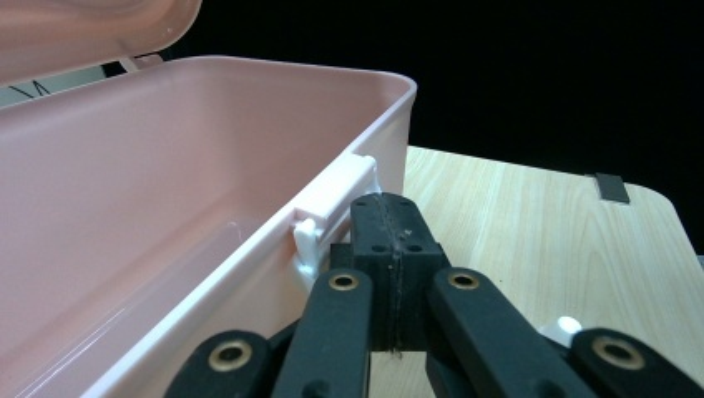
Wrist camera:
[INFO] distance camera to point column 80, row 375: 19 cm
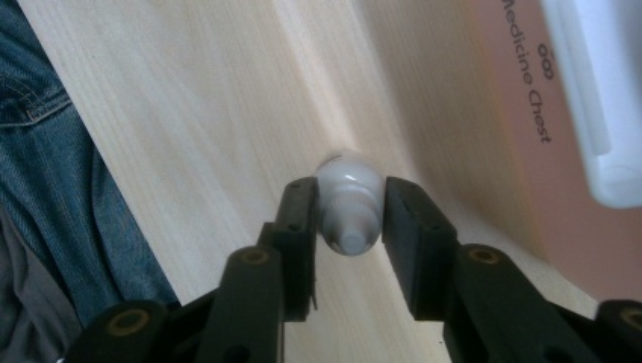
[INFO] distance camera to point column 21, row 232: 21 cm
